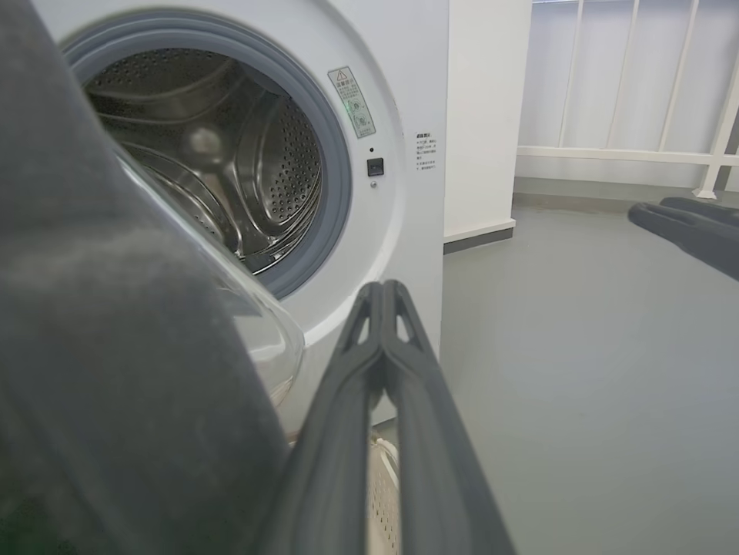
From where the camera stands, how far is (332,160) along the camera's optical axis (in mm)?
465

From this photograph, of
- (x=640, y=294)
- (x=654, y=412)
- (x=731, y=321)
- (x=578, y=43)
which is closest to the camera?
(x=654, y=412)

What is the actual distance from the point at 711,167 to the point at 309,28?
1.700 meters

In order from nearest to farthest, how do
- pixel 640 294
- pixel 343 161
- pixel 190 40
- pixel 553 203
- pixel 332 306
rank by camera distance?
pixel 190 40 < pixel 343 161 < pixel 332 306 < pixel 640 294 < pixel 553 203

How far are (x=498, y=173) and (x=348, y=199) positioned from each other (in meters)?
0.925

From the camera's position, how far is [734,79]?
1.163 meters

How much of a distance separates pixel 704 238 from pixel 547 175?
175.4 cm

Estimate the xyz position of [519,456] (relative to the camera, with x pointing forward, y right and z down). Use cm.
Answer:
(63.5, 25.6, 30.9)

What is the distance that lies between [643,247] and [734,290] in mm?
326

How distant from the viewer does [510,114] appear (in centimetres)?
117.0

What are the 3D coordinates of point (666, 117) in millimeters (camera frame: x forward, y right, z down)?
(1361, 1170, -633)

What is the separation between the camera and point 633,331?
87.9cm

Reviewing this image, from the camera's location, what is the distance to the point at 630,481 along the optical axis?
0.572 metres

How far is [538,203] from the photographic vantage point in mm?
1703

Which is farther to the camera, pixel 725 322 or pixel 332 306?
pixel 725 322

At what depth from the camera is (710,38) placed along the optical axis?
116.9 centimetres

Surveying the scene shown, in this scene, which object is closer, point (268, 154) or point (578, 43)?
point (268, 154)

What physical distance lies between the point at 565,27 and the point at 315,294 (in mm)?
1591

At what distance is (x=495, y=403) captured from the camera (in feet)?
2.430

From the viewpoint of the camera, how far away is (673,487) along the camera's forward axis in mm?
552

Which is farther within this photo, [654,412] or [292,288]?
[654,412]

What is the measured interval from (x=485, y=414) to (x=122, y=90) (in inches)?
34.59

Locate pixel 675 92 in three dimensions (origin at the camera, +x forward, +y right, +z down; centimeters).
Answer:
(130.2, 116.5, -70.9)
